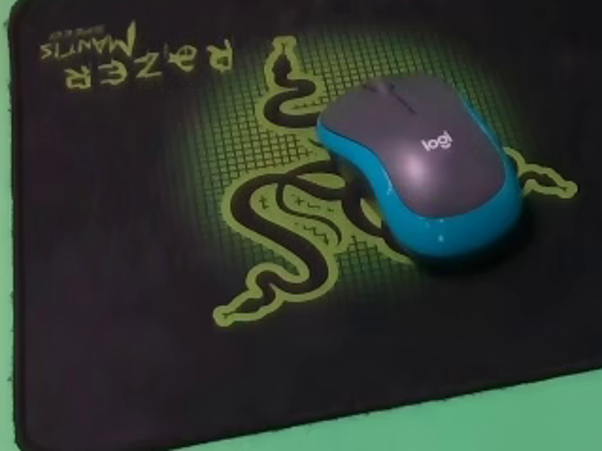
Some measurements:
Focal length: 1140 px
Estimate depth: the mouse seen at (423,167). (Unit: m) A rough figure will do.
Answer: 0.42m
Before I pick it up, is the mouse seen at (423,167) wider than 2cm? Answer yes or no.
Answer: yes
